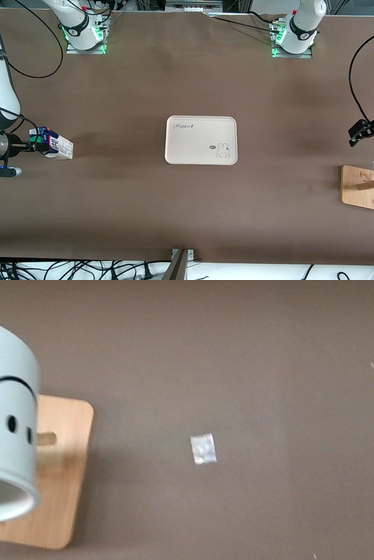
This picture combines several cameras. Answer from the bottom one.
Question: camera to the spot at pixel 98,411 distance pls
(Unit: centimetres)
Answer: It's 47.5 centimetres away.

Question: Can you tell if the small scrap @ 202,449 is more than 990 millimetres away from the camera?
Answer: No.

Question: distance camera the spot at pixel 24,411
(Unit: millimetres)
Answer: Looks like 212 millimetres.

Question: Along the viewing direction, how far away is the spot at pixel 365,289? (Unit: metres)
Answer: 0.514 metres from the camera.

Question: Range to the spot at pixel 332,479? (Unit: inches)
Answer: The spot at pixel 332,479 sits about 18.4 inches away.

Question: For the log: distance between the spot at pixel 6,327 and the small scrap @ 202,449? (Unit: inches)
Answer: ~10.6 inches

